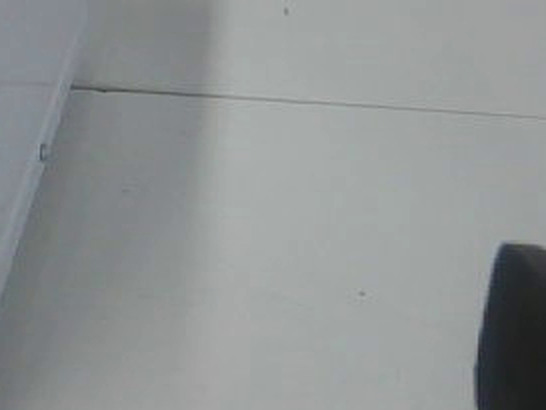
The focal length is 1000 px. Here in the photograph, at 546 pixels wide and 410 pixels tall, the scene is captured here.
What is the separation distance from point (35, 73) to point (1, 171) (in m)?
0.064

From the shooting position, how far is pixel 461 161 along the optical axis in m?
0.520

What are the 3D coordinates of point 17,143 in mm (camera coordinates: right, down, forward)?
(-103, -24, 395)

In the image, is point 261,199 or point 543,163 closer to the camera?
point 261,199

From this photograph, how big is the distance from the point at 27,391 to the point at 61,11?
0.188 meters

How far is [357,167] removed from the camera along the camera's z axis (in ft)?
1.663

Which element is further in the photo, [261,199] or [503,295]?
[261,199]

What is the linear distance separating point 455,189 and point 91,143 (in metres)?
0.182

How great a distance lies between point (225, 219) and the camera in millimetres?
466

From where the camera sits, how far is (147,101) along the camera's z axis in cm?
53.6

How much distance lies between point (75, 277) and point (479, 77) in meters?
0.277

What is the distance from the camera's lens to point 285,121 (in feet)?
1.752

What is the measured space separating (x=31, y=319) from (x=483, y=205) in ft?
0.723

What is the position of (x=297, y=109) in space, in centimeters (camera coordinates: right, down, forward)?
(1.3, -5.2, 54.3)

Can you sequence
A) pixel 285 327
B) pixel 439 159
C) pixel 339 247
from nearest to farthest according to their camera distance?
pixel 285 327
pixel 339 247
pixel 439 159

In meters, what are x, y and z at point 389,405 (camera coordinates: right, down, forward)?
(0.042, 0.073, 0.392)

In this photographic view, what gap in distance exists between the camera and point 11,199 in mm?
397

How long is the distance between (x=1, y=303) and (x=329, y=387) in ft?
0.443

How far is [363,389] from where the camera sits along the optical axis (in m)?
0.396

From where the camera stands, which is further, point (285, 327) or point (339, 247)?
point (339, 247)

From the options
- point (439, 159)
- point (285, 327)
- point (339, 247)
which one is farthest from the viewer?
point (439, 159)

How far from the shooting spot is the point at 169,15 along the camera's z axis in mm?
615

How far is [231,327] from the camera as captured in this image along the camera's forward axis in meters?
0.413
